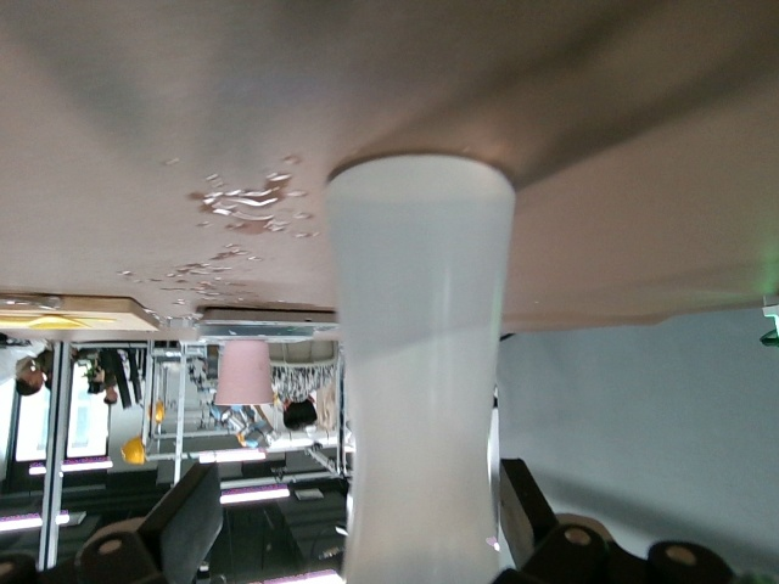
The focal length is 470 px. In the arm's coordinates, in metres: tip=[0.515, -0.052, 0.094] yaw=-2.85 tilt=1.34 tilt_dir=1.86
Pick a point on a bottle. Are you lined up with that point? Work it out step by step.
Bottle: pixel (420, 364)
Going straight down, the gripper lands at: (361, 465)
Error right in the image ≈ 0.019 m
Error up in the image ≈ 0.018 m
Image right, in the arm's axes = (cos(yaw), sin(yaw)) = (cos(-2.85), sin(-2.85)) = (-0.958, -0.287)
Image up, in the arm's axes = (-sin(yaw), cos(yaw)) = (0.287, -0.958)
Move = error right × image right + error up × image up = 0.019 × (-0.958, -0.287) + 0.018 × (0.287, -0.958) = (-0.013, -0.023) m
Goal = tip + move = (0.515, -0.052) + (-0.013, -0.023) = (0.502, -0.075) m
Length of the move = √((-0.013)² + (-0.023)²) = 0.026 m
Lined up (within 0.02 m)? 0.026 ≥ 0.02, so no
